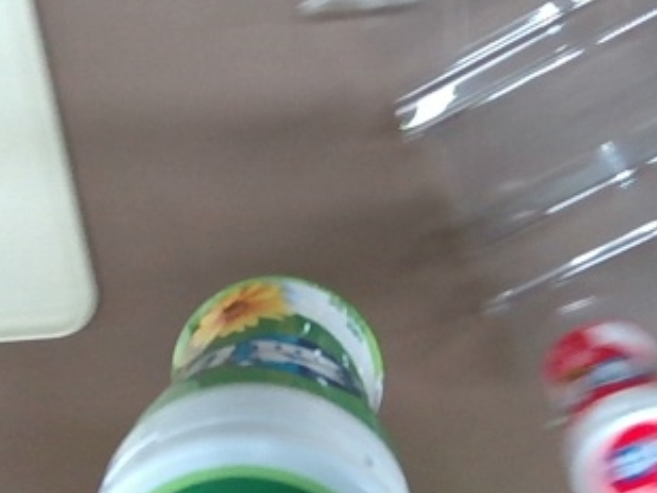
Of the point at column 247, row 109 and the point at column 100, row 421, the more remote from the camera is the point at column 100, row 421.
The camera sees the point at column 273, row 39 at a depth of 20 inches.
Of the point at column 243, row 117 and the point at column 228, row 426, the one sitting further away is the point at column 243, row 117.
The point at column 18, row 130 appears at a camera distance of 21 inches.
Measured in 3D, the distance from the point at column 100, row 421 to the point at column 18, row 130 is 9 inches.
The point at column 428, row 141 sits 20 inches from the camera.
